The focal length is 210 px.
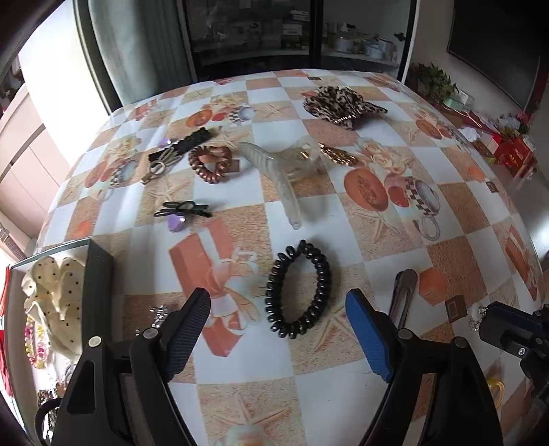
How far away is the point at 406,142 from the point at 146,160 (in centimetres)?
33.3

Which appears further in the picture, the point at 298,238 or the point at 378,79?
the point at 378,79

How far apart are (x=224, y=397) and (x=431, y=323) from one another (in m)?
0.151

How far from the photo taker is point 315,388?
103 mm

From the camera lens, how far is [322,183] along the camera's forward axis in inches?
7.21

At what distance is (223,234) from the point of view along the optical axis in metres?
0.159

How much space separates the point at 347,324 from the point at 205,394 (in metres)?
0.103

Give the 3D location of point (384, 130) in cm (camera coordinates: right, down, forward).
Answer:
(14.3, -13.8, 23.1)

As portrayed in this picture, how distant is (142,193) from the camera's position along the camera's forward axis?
0.615ft

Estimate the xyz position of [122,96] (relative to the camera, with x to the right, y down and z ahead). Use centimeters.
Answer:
(-37.3, -33.4, 32.4)

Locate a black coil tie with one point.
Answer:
[298,290]

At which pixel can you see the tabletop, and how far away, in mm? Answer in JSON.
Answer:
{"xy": [360, 388], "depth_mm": 100}

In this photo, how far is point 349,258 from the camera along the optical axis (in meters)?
0.146

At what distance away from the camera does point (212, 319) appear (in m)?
0.127

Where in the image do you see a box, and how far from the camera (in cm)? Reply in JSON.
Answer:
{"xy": [98, 274], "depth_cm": 12.3}

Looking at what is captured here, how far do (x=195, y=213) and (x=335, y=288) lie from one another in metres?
0.123

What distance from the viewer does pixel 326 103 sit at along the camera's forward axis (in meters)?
0.195

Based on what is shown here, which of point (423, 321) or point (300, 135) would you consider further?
point (300, 135)

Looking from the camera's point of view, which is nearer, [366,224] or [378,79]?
[366,224]

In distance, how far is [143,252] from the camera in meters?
0.153
